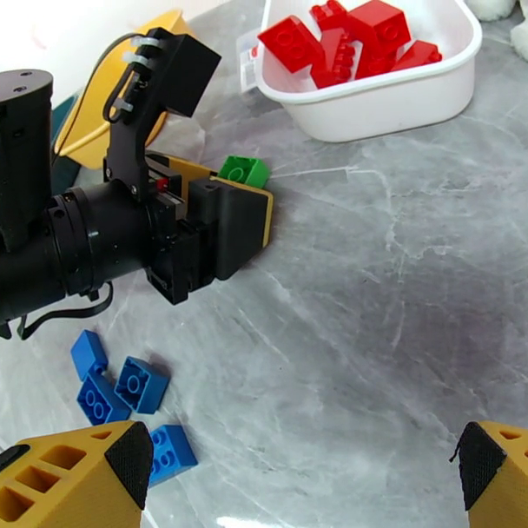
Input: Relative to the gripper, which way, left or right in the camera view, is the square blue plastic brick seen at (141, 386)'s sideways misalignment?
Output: left
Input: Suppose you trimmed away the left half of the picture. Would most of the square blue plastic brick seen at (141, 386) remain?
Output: no
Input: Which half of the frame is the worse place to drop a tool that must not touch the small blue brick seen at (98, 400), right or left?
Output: left
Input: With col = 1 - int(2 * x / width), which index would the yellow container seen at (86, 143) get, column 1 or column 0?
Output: column 1
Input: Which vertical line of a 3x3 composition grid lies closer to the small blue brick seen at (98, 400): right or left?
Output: left
